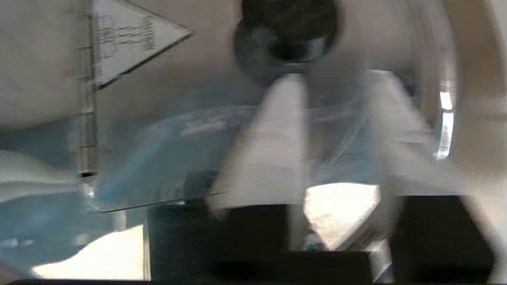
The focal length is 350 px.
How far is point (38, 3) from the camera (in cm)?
14.9
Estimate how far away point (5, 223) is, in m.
0.124
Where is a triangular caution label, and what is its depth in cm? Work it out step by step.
Position in the image: (137, 34)
Edge pixels: (112, 82), (144, 9)
Size in pixels = √((144 - 112)² + (82 - 9)²) = 80 px
Actual size ≈ 3.7 cm
Depth = focal length × actual size / size in pixels = 350 × 3.7 / 80 = 16.2 cm
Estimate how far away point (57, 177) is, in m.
0.134
